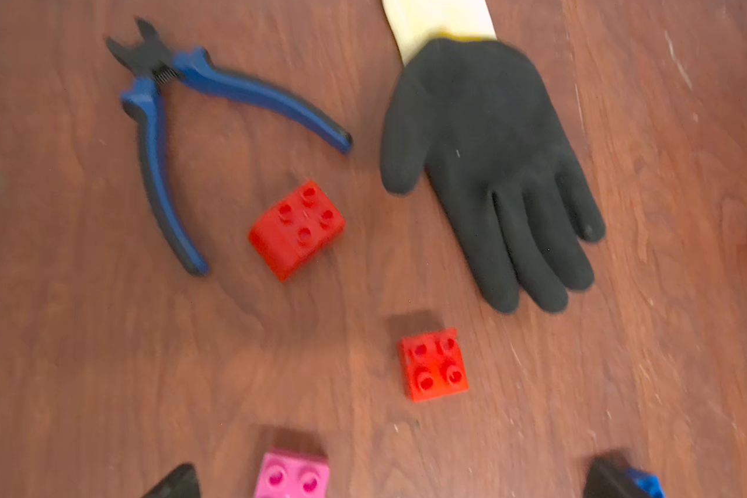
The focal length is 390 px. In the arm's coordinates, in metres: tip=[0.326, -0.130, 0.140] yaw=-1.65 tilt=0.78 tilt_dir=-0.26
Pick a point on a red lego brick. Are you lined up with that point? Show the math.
Red lego brick: pixel (301, 225)
Going straight down, the gripper lands at: (354, 417)
Gap right in the picture ~ -0.034 m
Gap up in the picture ~ 0.096 m
Picture right, in the arm's axes = (cos(yaw), sin(yaw)) = (cos(-1.65), sin(-1.65)) = (-0.079, -0.997)
Picture up, in the arm's axes = (-sin(yaw), cos(yaw)) = (0.997, -0.079)
Move = gap right * picture right + gap up * picture up = -0.034 * (-0.079, -0.997) + 0.096 * (0.997, -0.079) = (0.098, 0.026) m
New position = tip + move = (0.326, -0.130) + (0.098, 0.026) = (0.424, -0.104) m
Length of the move = sqrt(0.098**2 + 0.026**2) = 0.101 m
Lined up (within 0.02 m)? 0.101 >= 0.02, so no
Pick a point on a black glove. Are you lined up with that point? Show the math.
Black glove: pixel (472, 122)
Going straight down, the gripper lands at: (354, 417)
Gap right in the picture ~ 0.067 m
Gap up in the picture ~ 0.163 m
Picture right, in the arm's axes = (cos(yaw), sin(yaw)) = (cos(-1.65), sin(-1.65)) = (-0.079, -0.997)
Picture up, in the arm's axes = (-sin(yaw), cos(yaw)) = (0.997, -0.079)
Move = gap right * picture right + gap up * picture up = 0.067 * (-0.079, -0.997) + 0.163 * (0.997, -0.079) = (0.157, -0.080) m
New position = tip + move = (0.326, -0.130) + (0.157, -0.080) = (0.483, -0.210) m
Length of the move = sqrt(0.157**2 + (-0.080)**2) = 0.176 m
Lined up (within 0.02 m)? 0.176 >= 0.02, so no
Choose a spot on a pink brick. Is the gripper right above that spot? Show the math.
Pink brick: pixel (293, 478)
Going straight down, the gripper lands at: (354, 417)
Gap right in the picture ~ -0.029 m
Gap up in the picture ~ -0.023 m
Picture right, in the arm's axes = (cos(yaw), sin(yaw)) = (cos(-1.65), sin(-1.65)) = (-0.079, -0.997)
Picture up, in the arm's axes = (-sin(yaw), cos(yaw)) = (0.997, -0.079)
Move = gap right * picture right + gap up * picture up = -0.029 * (-0.079, -0.997) + (-0.023) * (0.997, -0.079) = (-0.021, 0.031) m
New position = tip + move = (0.326, -0.130) + (-0.021, 0.031) = (0.305, -0.099) m
Length of the move = sqrt((-0.021)**2 + 0.031**2) = 0.037 m
Lined up (within 0.02 m)? 0.037 >= 0.02, so no
